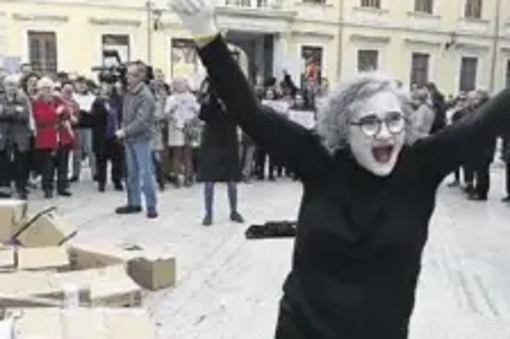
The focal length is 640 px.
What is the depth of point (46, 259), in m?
4.699
